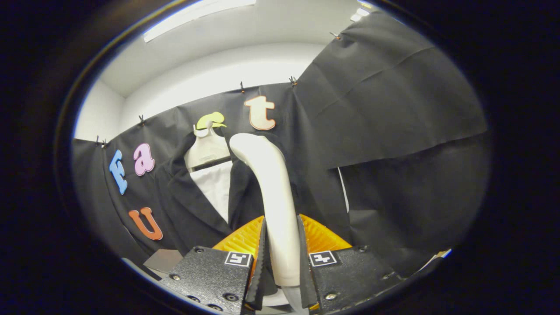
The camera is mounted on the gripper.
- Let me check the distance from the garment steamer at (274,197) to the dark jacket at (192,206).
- 25.0 centimeters
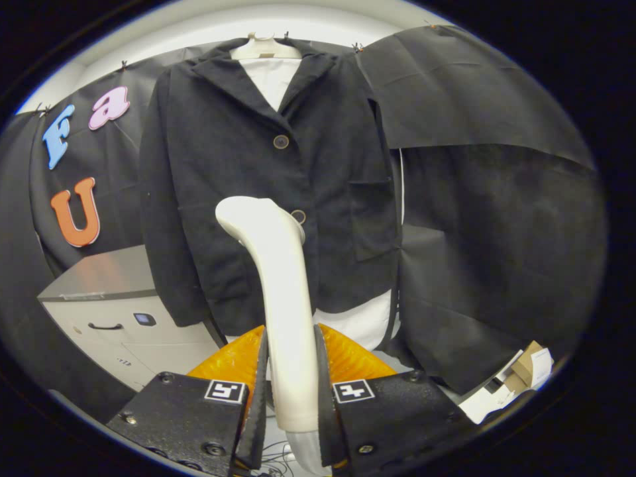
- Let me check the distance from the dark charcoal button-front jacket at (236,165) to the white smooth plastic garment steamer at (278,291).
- 20.5 centimeters
